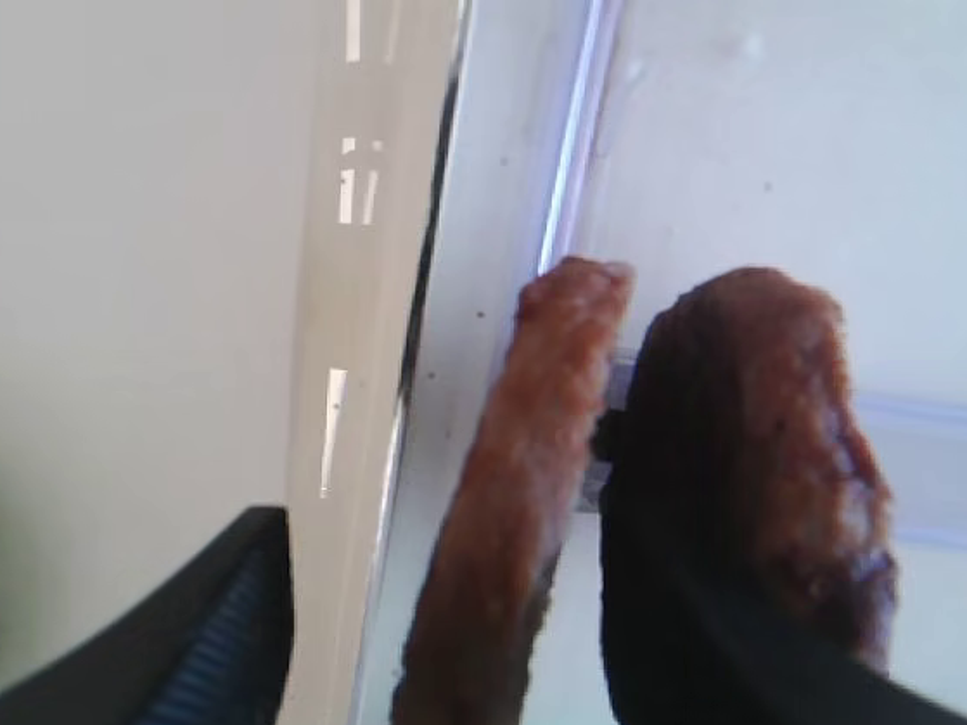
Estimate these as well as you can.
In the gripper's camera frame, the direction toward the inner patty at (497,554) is up.
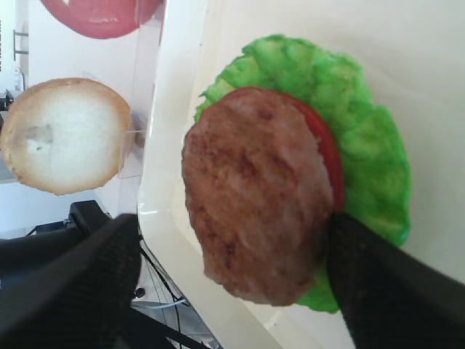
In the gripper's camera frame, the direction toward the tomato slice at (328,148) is up.
